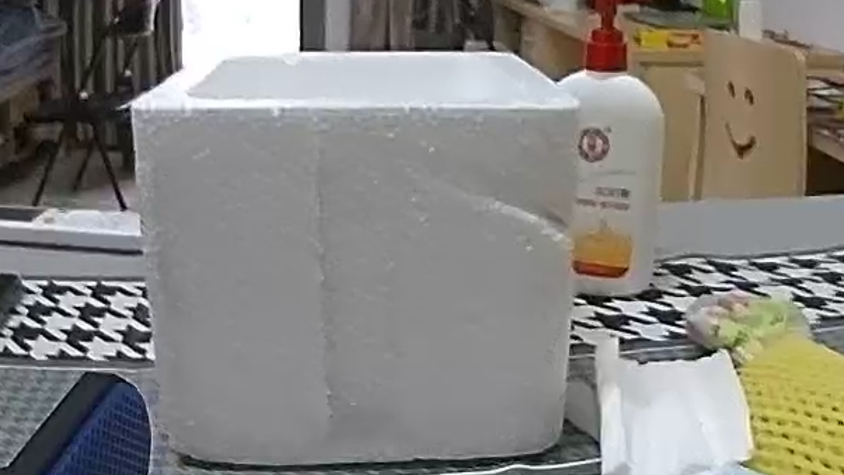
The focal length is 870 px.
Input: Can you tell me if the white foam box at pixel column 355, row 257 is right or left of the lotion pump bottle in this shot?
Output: left
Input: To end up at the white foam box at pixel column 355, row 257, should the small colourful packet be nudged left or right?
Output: left
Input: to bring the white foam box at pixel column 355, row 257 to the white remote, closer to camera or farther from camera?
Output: farther
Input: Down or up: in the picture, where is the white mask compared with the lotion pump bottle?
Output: down
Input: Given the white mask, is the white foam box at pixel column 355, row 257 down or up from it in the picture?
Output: up
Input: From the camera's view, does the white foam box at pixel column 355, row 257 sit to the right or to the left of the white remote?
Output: right
